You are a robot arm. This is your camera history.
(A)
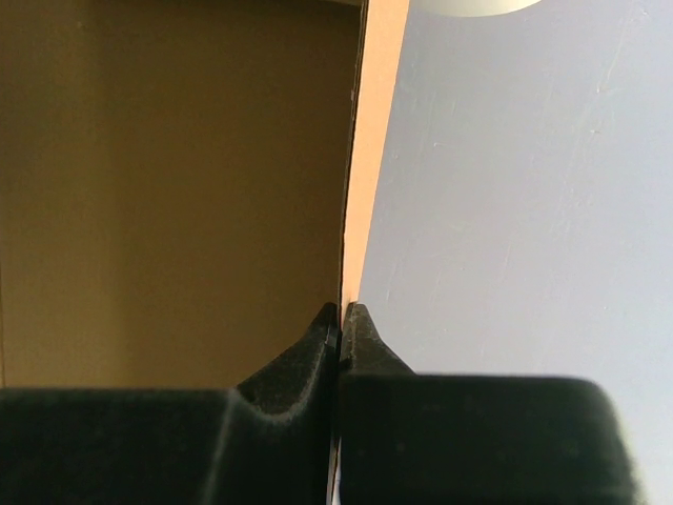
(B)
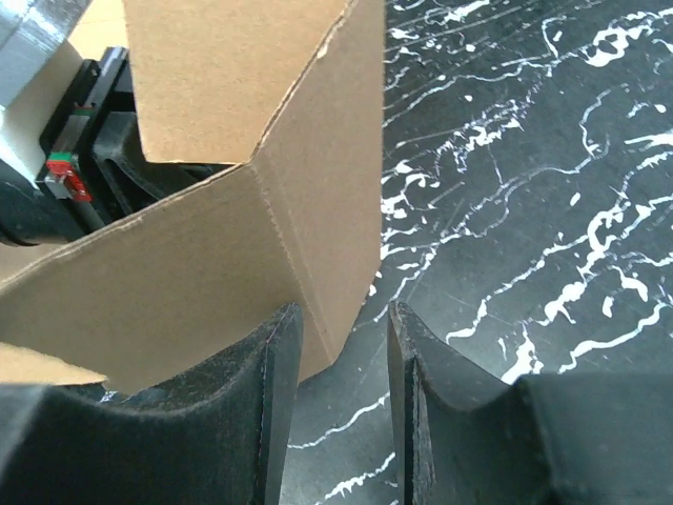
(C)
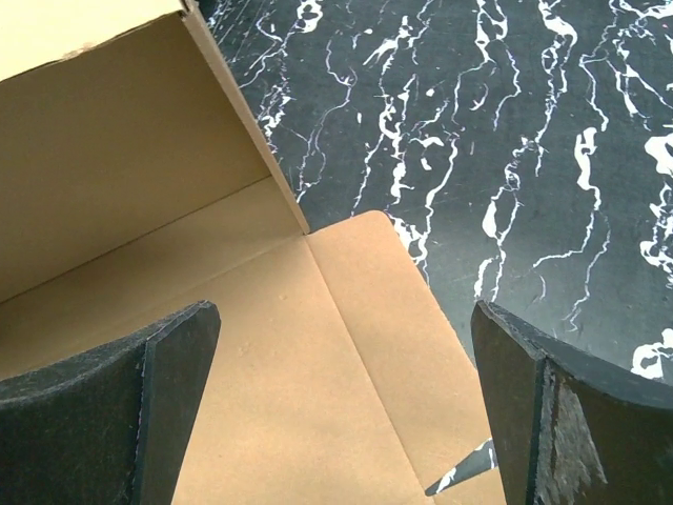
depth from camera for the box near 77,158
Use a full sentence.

By my estimate, the box near 77,158 is 247 mm from the camera.

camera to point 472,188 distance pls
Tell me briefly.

Along the camera's viewing axis, point 472,188 is 314 mm out.

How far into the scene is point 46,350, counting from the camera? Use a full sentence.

In this image, the depth of point 46,350 is roughly 327 mm.

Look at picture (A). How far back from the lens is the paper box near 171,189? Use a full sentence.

From where the picture was taken, the paper box near 171,189 is about 193 mm away.

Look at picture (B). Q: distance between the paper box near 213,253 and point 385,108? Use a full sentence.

Between the paper box near 213,253 and point 385,108, the distance is 236 mm.

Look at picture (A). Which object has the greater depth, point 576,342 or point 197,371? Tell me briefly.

For point 576,342 versus point 197,371, the deeper object is point 576,342.

